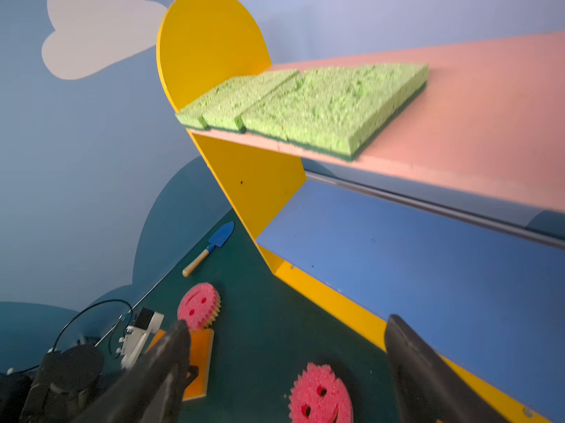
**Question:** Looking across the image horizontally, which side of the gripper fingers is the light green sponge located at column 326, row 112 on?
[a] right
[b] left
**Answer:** [a] right

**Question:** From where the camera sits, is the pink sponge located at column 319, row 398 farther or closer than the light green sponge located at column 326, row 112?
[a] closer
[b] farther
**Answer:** [b] farther

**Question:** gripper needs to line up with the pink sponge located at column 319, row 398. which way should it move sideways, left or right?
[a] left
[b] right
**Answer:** [b] right

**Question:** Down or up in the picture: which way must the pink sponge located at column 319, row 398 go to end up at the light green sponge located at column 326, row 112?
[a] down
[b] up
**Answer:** [b] up

